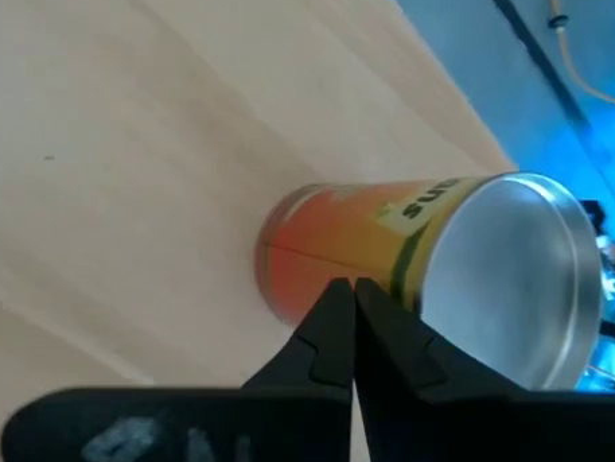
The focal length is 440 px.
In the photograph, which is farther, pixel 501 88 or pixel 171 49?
pixel 501 88

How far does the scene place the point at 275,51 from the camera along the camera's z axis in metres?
0.18

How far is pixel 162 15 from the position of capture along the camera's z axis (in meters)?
0.16

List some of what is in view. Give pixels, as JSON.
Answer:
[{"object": "orange can", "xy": [413, 260]}]

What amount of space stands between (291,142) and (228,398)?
0.529 feet

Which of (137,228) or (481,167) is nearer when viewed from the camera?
(137,228)

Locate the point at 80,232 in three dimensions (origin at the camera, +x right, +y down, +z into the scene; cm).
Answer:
(-8.0, 0.0, 15.3)

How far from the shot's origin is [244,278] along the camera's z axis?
7.17 inches

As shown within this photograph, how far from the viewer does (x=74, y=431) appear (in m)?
0.04

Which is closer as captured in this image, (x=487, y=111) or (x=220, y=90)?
(x=220, y=90)

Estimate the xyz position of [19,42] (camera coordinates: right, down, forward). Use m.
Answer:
(-0.094, -0.061, 0.141)

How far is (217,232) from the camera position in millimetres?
175

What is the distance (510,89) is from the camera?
163.7 centimetres

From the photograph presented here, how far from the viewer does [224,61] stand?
0.563ft

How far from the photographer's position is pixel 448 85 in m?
0.22

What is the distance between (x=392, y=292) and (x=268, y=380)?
0.199 feet

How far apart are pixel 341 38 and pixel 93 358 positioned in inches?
6.49

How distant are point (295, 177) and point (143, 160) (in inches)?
2.43
